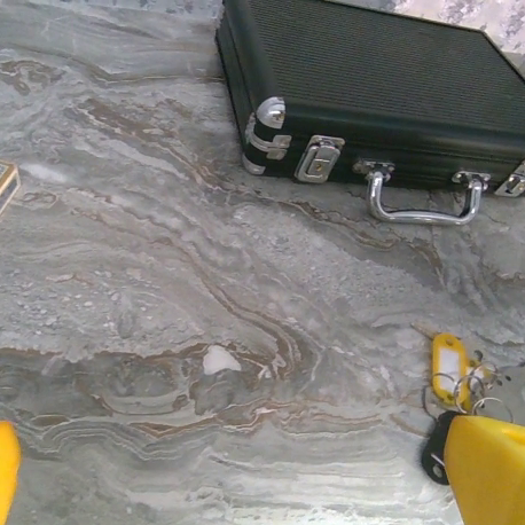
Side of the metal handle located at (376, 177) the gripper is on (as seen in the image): left
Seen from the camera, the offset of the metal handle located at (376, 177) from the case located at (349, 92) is 23 mm right, 63 mm down and 6 mm forward.
